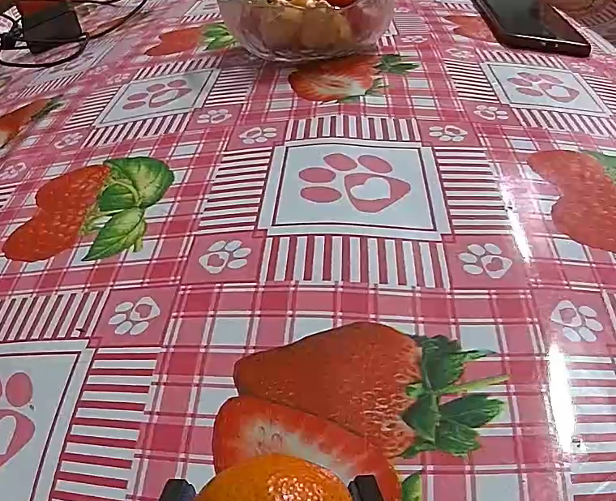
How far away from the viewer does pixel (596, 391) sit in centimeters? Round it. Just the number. 13
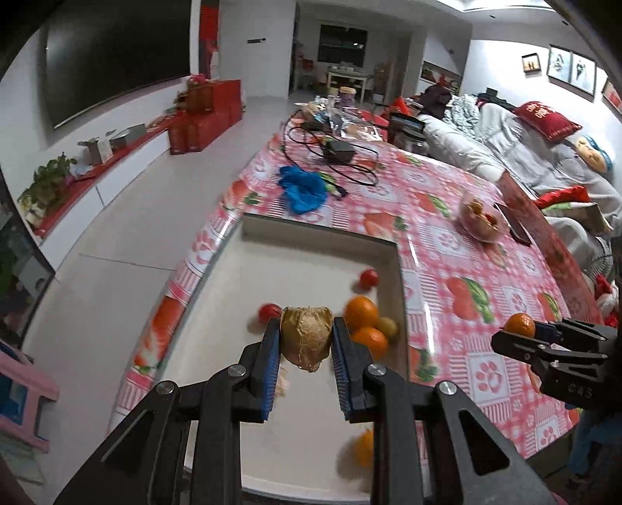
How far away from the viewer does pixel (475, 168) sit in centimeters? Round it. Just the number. 121
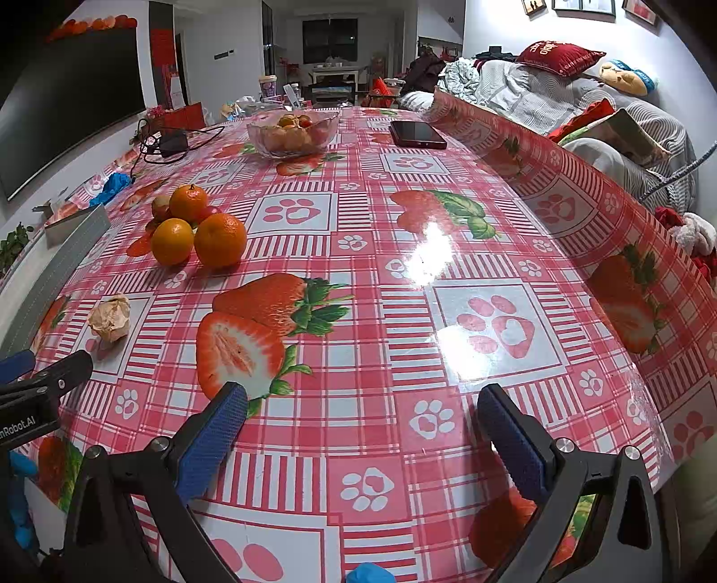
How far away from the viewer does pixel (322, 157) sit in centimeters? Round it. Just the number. 31
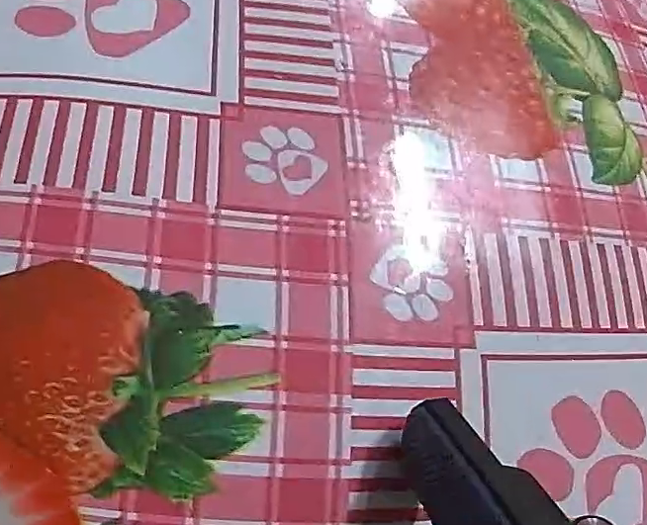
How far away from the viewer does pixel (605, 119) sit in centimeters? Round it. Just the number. 18
